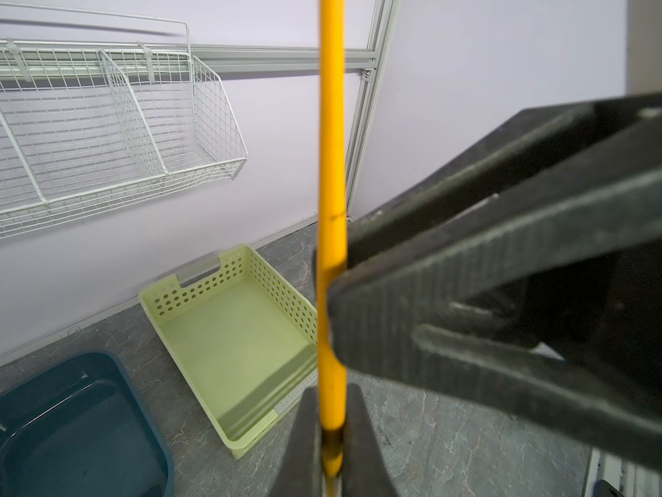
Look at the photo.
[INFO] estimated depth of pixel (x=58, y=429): 37.5 cm
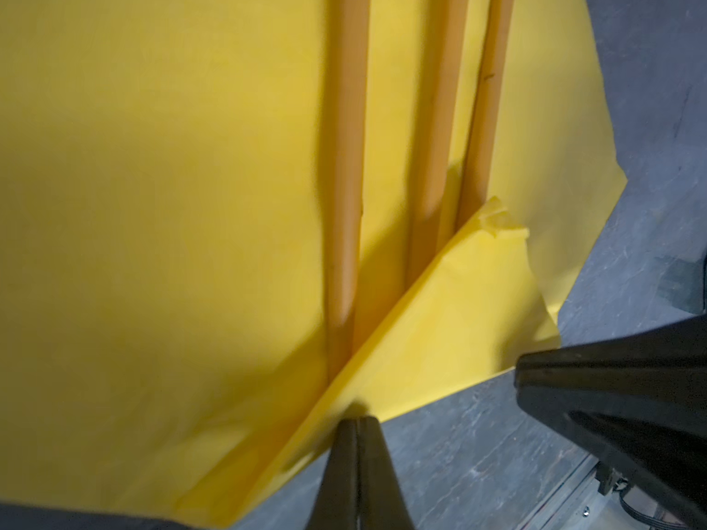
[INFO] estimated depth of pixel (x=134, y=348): 6.2 cm
